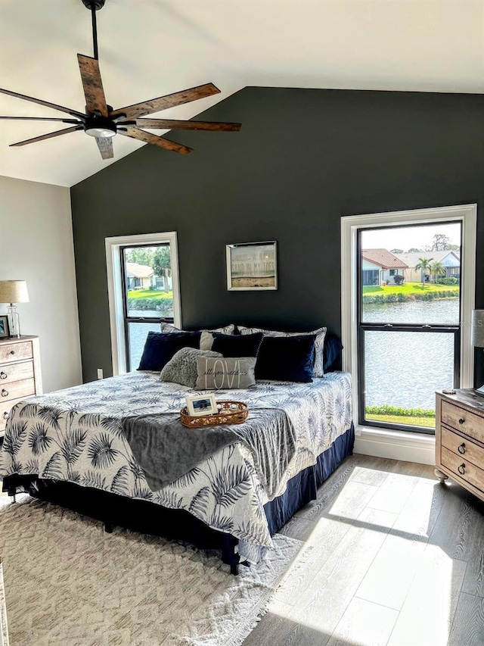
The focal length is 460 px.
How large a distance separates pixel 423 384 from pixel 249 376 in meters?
1.46

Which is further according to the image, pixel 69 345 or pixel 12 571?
pixel 69 345

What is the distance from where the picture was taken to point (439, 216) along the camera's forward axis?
137 inches

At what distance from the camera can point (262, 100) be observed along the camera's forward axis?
420cm

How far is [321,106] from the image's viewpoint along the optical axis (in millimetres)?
3922

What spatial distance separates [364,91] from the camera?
12.1ft

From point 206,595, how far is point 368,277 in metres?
2.73

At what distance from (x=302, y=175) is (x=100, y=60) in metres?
1.83

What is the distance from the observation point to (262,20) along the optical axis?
274 centimetres

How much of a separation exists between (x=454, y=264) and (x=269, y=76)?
7.00 ft

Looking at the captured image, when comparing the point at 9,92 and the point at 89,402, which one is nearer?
the point at 9,92

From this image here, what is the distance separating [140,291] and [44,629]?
3672 mm

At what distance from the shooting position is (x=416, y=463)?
3.72 metres

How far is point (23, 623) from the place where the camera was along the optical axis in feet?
6.97

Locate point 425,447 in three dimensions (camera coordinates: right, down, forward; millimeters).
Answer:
(1462, 995, 3691)

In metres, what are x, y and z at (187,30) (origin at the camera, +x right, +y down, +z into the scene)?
(-0.37, -1.96, 3.11)

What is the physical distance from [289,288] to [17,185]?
309cm

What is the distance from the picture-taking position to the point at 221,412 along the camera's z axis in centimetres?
265

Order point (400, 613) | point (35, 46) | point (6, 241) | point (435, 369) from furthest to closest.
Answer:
point (6, 241)
point (435, 369)
point (35, 46)
point (400, 613)

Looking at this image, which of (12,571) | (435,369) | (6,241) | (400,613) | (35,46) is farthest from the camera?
(6,241)

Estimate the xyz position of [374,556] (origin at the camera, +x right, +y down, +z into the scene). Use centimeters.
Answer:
(73, 128, 255)

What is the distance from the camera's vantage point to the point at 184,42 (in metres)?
3.29

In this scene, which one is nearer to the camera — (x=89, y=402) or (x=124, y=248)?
(x=89, y=402)
